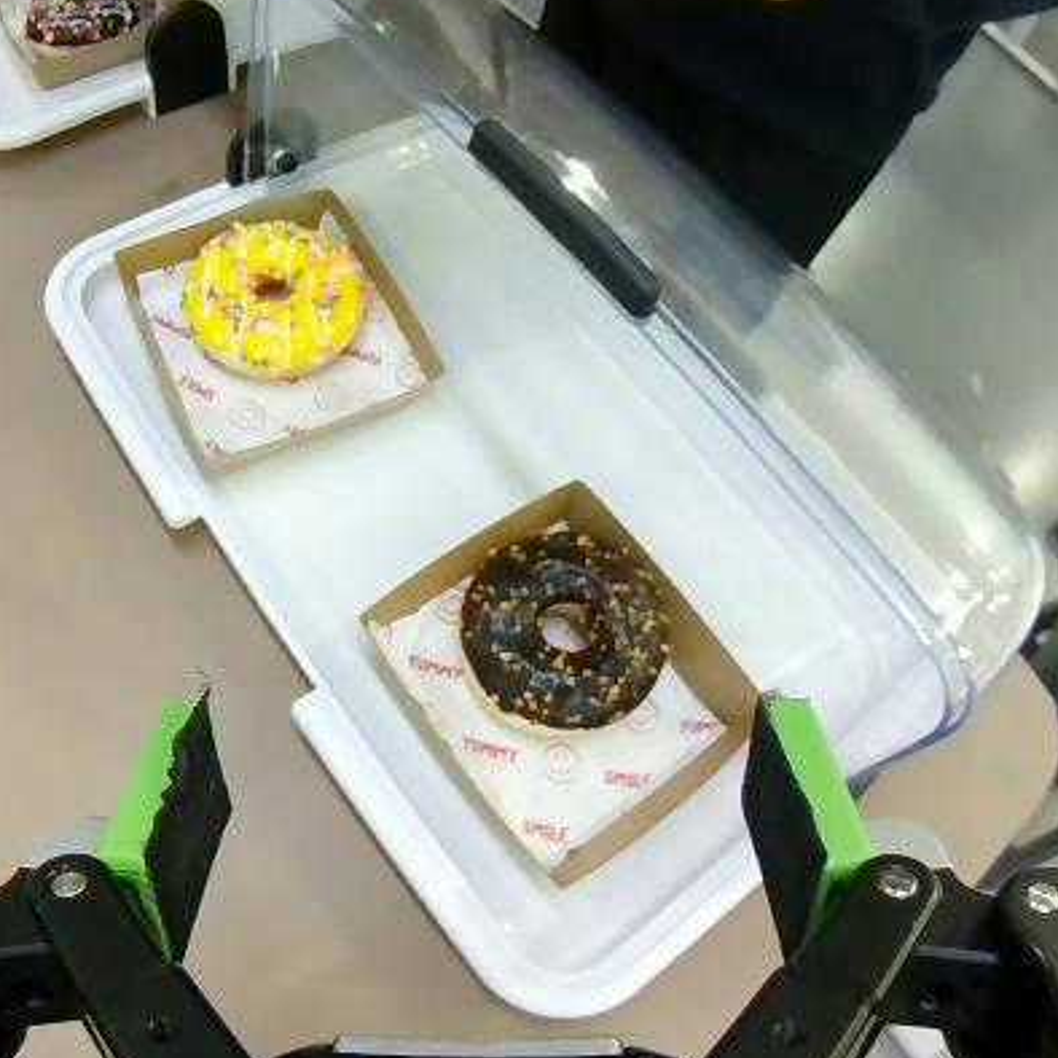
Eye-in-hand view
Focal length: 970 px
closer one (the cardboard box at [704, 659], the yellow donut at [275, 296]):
cardboard box
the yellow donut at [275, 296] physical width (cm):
9
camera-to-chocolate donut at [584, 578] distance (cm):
43
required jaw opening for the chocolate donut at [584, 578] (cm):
9
